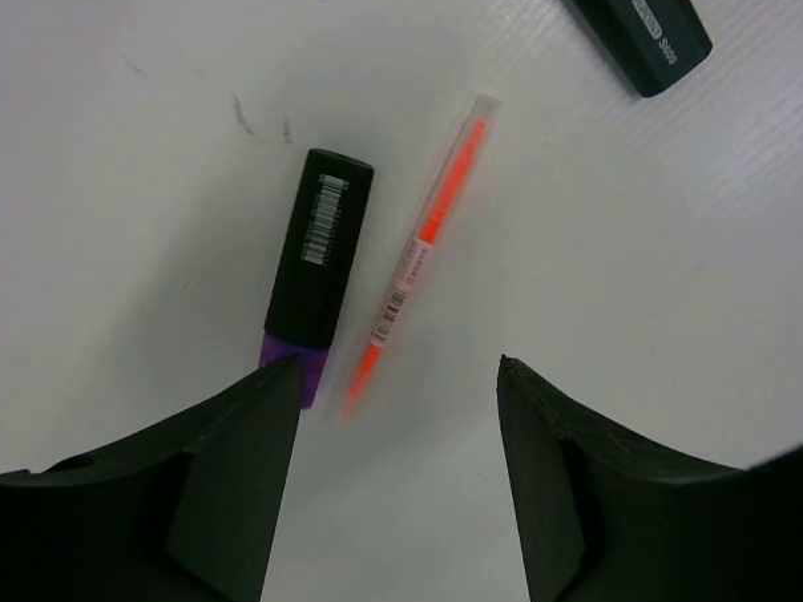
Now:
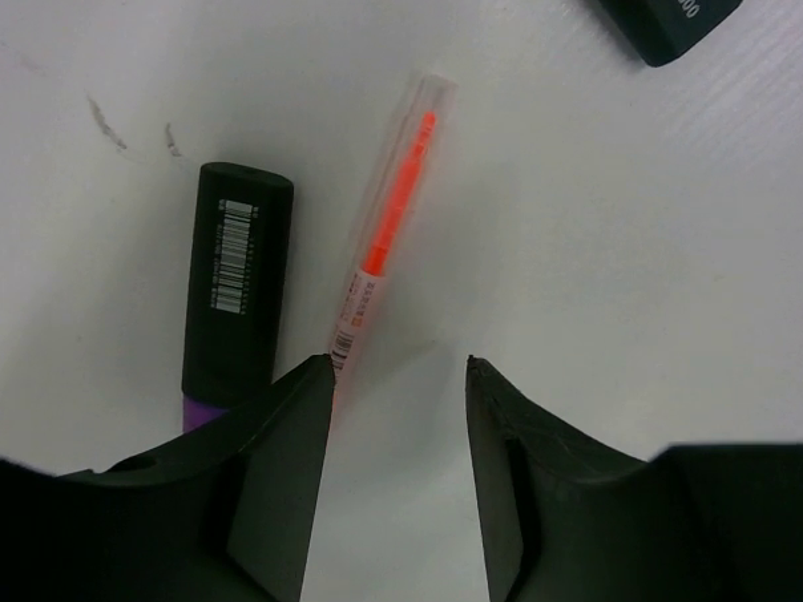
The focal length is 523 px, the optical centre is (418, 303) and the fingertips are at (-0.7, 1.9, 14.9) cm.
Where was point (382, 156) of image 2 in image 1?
[443, 151]
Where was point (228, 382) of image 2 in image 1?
[303, 322]
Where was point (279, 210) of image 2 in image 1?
[363, 187]
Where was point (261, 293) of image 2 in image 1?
[340, 250]
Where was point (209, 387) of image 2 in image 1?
[287, 326]
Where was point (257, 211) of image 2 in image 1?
[347, 185]
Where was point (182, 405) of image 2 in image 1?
[261, 342]
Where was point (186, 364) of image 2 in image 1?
[272, 306]
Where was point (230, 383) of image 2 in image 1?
[305, 323]
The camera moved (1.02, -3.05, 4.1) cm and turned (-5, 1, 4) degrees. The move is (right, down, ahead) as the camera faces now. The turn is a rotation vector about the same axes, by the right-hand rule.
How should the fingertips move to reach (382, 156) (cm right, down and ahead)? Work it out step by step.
In image 1: (443, 151)
Lens distortion: small
Without the rotation = (443, 151) rotated by (5, -1, -4) degrees = (422, 99)
Shift in y = 99 - 156 = -57 px
Pixels from centre = 99 - 303 = -204 px
Depth = (focal length * move down - pixels from centre * move ahead) / shift = (523 * (-3.05) - (-204) * 4.1) / (-57) = (-1595.15 - (-836.4)) / (-57) = -758.75 / (-57) = 13.3 cm
Right of the camera = (x - centre x) * depth / focal length = (382 - 418) * 13.3 / 523 = -0.9 cm
Down from the camera = (y - centre y) * depth / focal length = (156 - 303) * 13.3 / 523 = -3.7 cm
Offset = (right, down, depth) - fingertips = (-0.9, -3.7, 13.3) - (-0.7, 1.9, 14.9) = (-0.2, -5.6, -1.6) cm
If I closed now, would that point be between the fingertips? no
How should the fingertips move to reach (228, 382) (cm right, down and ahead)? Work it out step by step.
In image 1: (303, 322)
Lens distortion: small
Without the rotation = (303, 322) rotated by (5, -1, -4) degrees = (293, 285)
Shift in y = 285 - 382 = -97 px
Pixels from centre = 285 - 303 = -18 px
Depth = (focal length * move down - pixels from centre * move ahead) / shift = (523 * (-3.05) - (-18) * 4.1) / (-97) = (-1595.15 - (-73.8)) / (-97) = -1521.35 / (-97) = 15.7 cm
Right of the camera = (x - centre x) * depth / focal length = (228 - 418) * 15.7 / 523 = -5.7 cm
Down from the camera = (y - centre y) * depth / focal length = (382 - 303) * 15.7 / 523 = 2.4 cm
Offset = (right, down, depth) - fingertips = (-5.7, 2.4, 15.7) - (-0.7, 1.9, 14.9) = (-5.0, 0.5, 0.8) cm
If I closed now, would that point be between the fingertips? no
